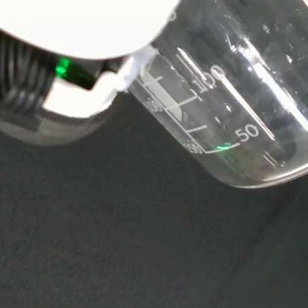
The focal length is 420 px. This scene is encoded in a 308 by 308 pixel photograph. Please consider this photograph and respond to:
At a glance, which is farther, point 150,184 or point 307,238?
point 307,238

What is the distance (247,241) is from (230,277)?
0.104 feet

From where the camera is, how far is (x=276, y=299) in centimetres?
35.9

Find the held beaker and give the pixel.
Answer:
(249,102)

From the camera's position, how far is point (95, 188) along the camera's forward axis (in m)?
0.282

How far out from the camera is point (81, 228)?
284 millimetres

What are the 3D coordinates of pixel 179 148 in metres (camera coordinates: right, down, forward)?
(0.018, -0.004, 0.298)

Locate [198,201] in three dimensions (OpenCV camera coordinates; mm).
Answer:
(33, 35, 313)

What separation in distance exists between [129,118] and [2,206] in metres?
0.099

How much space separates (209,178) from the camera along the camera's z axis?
31.3cm

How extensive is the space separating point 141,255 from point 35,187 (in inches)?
3.69

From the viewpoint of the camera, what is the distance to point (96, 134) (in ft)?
0.901

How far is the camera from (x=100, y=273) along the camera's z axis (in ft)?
0.971

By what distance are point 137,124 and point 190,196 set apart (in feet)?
0.226

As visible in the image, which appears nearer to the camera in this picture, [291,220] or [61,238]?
[61,238]

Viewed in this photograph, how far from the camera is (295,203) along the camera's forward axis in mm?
346

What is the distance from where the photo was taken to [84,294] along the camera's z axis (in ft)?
0.966

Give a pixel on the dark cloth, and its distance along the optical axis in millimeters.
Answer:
[71,246], 284 millimeters
